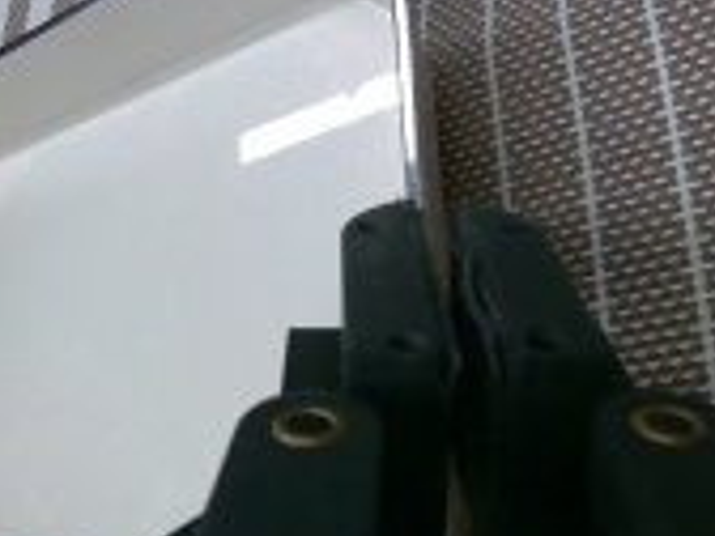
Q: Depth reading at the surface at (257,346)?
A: roughly 158 mm
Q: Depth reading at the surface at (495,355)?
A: roughly 78 mm
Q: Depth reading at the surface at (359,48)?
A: roughly 163 mm
